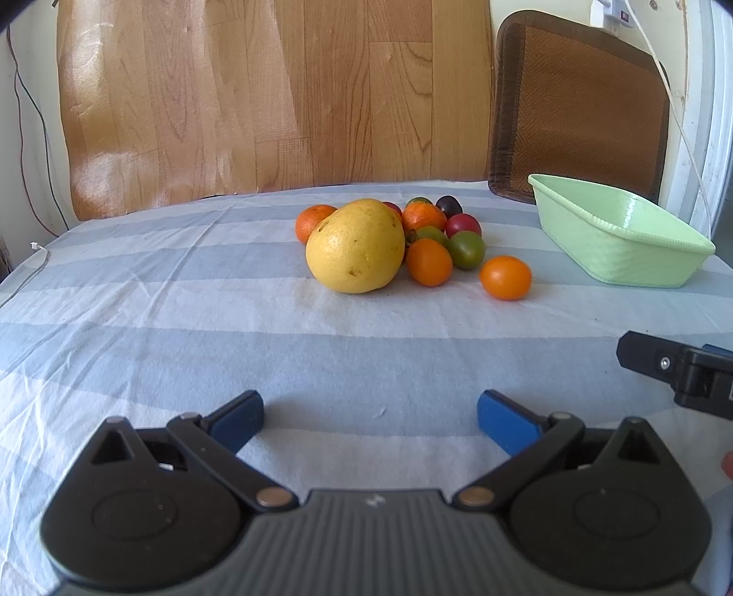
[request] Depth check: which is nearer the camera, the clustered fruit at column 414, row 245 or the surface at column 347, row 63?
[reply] the clustered fruit at column 414, row 245
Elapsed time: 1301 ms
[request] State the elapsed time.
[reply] 1301 ms
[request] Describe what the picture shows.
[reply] A black gripper with blue inner pads is open over a striped cloth, with a large yellow fruit, smaller round fruits and a pale green basket farther back.
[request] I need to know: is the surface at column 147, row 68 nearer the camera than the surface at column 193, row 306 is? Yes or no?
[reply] no
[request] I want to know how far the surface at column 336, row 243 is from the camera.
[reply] about 18.8 centimeters
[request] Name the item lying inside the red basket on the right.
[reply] The basket is light green, and no item is visible inside.
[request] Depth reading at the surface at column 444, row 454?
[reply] about 13.0 centimeters
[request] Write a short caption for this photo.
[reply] A robot gripper faces a cluster of colorful fruit on a striped tablecloth.
